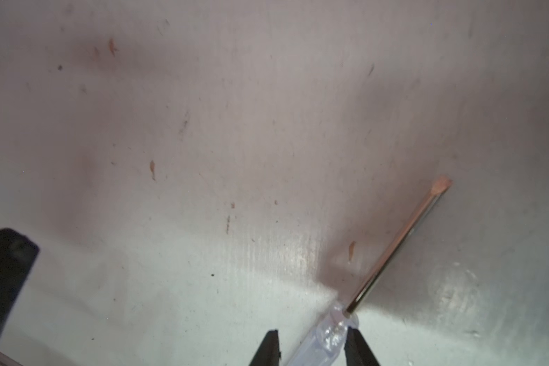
### tool tip to the screwdriver, in tool frame
Report lengths in inches. Tell me briefly.
Should be 0 inches right, 1 inch down and 1 inch forward.

